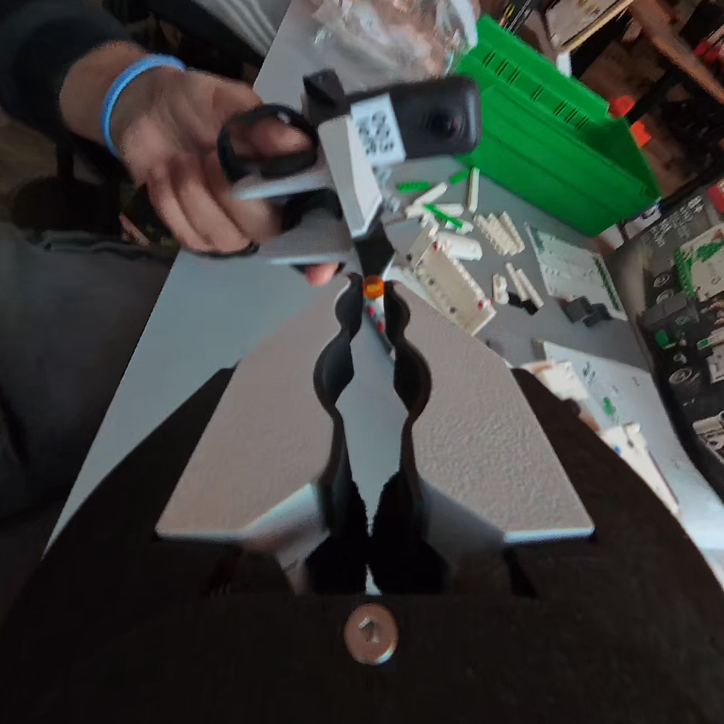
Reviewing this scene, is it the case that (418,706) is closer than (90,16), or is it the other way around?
(418,706)

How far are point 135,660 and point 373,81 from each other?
0.610 metres

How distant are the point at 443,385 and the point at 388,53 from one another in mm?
581

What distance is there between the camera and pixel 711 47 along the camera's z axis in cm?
385.0

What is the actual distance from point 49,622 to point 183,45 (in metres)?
1.381

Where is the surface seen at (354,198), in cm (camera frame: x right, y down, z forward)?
(-0.2, -6.1, 15.6)

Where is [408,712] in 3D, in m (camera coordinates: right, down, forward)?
(0.005, 0.034, 0.046)

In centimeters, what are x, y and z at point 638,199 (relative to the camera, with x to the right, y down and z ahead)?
(36.3, -21.5, 54.3)

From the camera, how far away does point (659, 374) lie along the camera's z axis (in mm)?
505

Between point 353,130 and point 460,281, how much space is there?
199mm

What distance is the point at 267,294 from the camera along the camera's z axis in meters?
0.315

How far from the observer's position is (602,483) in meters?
0.071

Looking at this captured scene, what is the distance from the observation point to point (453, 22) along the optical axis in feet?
1.635

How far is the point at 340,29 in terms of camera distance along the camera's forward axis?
1.644ft

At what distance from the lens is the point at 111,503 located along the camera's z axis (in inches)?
2.83

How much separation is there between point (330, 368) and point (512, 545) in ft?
0.172

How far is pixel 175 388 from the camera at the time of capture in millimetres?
258

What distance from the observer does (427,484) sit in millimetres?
72
